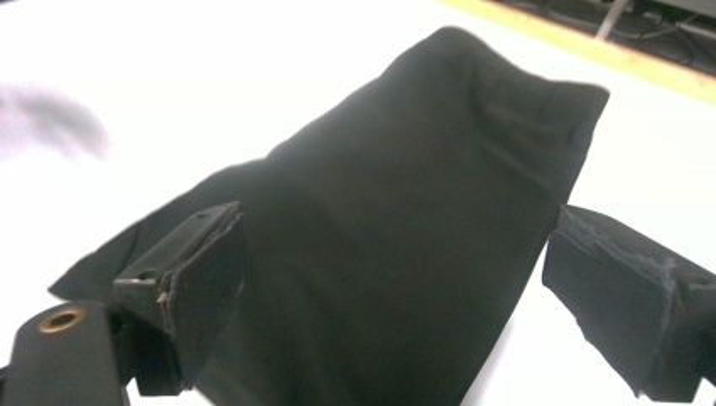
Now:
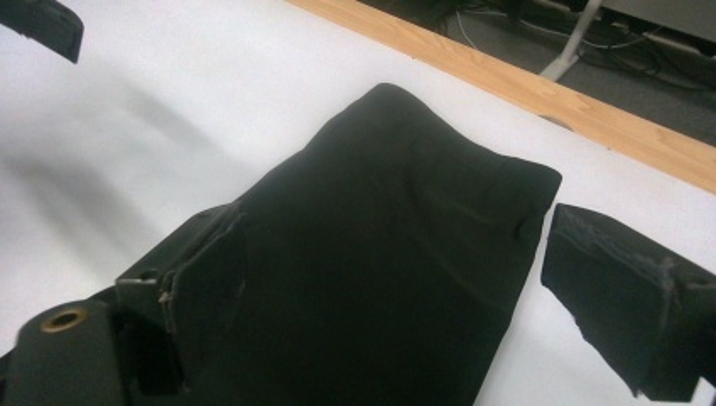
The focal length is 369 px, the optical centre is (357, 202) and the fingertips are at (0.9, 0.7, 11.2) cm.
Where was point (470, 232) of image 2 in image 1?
[529, 138]
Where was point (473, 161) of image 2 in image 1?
[528, 85]
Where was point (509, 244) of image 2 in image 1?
[564, 147]
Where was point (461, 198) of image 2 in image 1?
[520, 113]
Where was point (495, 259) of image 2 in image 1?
[552, 157]
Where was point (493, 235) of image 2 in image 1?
[551, 140]
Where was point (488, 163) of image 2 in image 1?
[542, 86]
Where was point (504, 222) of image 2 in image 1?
[558, 130]
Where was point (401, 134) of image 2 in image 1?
[462, 66]
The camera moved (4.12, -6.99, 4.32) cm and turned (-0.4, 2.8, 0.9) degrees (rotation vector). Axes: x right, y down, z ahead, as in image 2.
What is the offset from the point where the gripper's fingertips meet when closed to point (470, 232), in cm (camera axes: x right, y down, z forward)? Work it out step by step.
Match in image 1: (529, 138)
Lens distortion: small
Corrected for the turn = (529, 138) rotated by (0.4, -2.8, -0.9) degrees = (507, 134)
Parallax in y = 134 - 232 = -98 px
Pixels from centre = 134 - 202 = -68 px
Depth = (focal length × move down - pixels from centre × move ahead) / parallax = (369 × (-6.99) - (-68) × 4.32) / (-98) = (-2579.31 - (-293.76)) / (-98) = -2285.55 / (-98) = 23.3 cm
Right of the camera = (x - centre x) × depth / focal length = (470 - 357) × 23.3 / 369 = 7.1 cm
Down from the camera = (y - centre y) × depth / focal length = (232 - 202) × 23.3 / 369 = 1.9 cm
Offset = (right, down, depth) - fingertips = (7.1, 1.9, 23.3) - (0.9, 0.7, 11.2) = (6.2, 1.2, 12.1) cm
Would closing now pinch that exact spot? no
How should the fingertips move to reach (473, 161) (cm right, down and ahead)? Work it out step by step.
Match in image 1: (528, 85)
Lens distortion: small
Corrected for the turn = (528, 85) rotated by (0.4, -2.8, -0.9) degrees = (505, 82)
Parallax in y = 82 - 161 = -79 px
Pixels from centre = 82 - 202 = -120 px
Depth = (focal length × move down - pixels from centre × move ahead) / parallax = (369 × (-6.99) - (-120) × 4.32) / (-79) = (-2579.31 - (-518.4)) / (-79) = -2060.91 / (-79) = 26.1 cm
Right of the camera = (x - centre x) × depth / focal length = (473 - 357) × 26.1 / 369 = 8.2 cm
Down from the camera = (y - centre y) × depth / focal length = (161 - 202) × 26.1 / 369 = -2.9 cm
Offset = (right, down, depth) - fingertips = (8.2, -2.9, 26.1) - (0.9, 0.7, 11.2) = (7.3, -3.6, 14.9) cm
Would closing now pinch that exact spot? no
